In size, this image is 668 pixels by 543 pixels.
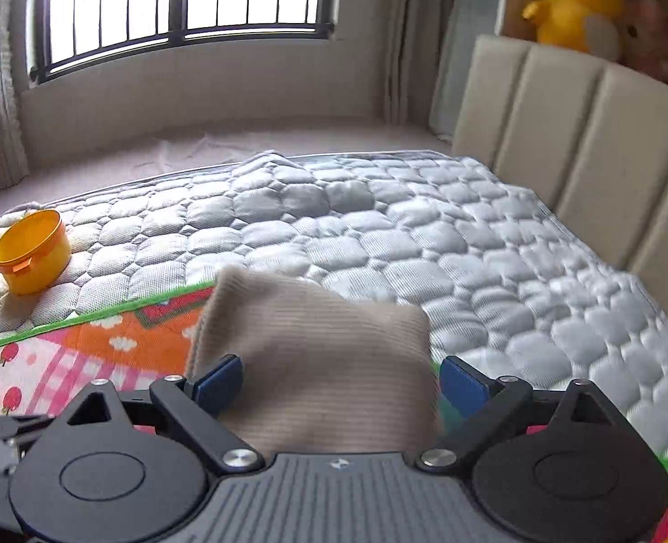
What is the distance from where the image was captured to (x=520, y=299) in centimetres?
34.6

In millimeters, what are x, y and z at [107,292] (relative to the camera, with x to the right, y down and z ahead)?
(-255, 22, 319)

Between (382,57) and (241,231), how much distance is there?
4.234ft

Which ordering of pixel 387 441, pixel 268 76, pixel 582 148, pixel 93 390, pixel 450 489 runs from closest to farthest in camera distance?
1. pixel 450 489
2. pixel 93 390
3. pixel 387 441
4. pixel 582 148
5. pixel 268 76

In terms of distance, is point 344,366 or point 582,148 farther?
point 582,148

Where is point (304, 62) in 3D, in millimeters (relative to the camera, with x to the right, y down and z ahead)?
(-126, -882, 1231)

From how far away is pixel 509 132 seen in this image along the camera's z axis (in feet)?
1.97

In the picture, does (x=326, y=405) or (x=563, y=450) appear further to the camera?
(x=326, y=405)

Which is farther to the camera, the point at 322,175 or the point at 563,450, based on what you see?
the point at 322,175

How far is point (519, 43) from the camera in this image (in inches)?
20.47

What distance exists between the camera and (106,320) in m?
0.28

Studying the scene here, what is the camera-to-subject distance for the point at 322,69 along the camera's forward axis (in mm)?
1268

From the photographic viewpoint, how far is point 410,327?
21.6 cm

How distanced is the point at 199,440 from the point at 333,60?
152.5 centimetres

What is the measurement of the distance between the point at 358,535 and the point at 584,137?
2.130 ft

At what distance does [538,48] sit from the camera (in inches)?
18.82

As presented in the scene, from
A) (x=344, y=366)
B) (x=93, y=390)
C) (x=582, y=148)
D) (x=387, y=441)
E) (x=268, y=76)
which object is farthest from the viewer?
(x=268, y=76)

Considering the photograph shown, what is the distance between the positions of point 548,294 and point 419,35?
53.67 inches

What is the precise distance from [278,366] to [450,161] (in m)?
0.64

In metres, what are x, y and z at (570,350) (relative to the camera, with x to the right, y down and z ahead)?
(0.251, 0.083, 0.287)

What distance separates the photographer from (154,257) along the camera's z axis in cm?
37.1

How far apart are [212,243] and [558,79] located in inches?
25.90

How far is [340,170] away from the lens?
563 millimetres
